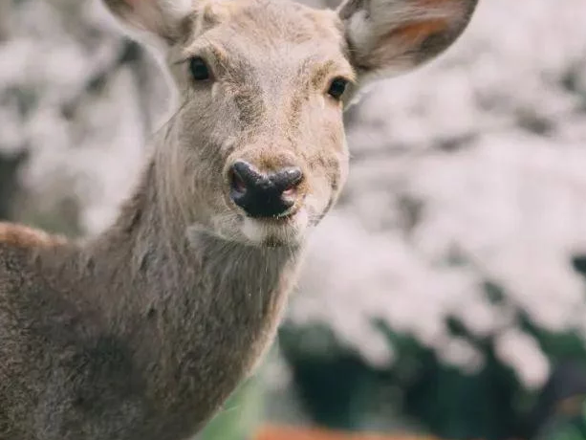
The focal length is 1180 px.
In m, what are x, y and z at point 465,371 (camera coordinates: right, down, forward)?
(2.61, 2.30, 17.97)

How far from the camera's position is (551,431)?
28.1 feet

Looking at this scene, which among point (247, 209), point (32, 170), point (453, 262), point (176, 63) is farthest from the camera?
point (453, 262)

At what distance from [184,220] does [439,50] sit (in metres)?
0.97

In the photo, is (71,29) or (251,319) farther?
(71,29)

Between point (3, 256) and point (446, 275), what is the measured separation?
6627 millimetres

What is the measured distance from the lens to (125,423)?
2872 millimetres

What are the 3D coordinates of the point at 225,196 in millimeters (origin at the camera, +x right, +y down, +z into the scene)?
(-158, -55, 2753)

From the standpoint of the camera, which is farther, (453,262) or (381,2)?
(453,262)

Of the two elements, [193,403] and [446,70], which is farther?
[446,70]

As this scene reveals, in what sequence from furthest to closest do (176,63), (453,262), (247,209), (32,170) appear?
(453,262) > (32,170) > (176,63) > (247,209)

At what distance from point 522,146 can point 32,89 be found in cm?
353

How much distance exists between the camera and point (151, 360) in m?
2.93

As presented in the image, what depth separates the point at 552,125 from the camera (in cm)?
834

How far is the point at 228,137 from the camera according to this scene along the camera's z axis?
111 inches

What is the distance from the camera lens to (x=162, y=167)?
10.1 ft

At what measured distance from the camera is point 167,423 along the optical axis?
2920mm

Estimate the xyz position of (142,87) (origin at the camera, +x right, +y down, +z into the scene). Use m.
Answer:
(-1.03, -0.91, 8.15)

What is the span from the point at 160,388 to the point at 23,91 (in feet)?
18.8

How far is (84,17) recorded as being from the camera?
9325mm

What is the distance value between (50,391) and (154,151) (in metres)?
0.74

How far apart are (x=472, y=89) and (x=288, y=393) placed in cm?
1332

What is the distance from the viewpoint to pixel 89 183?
8.18 m
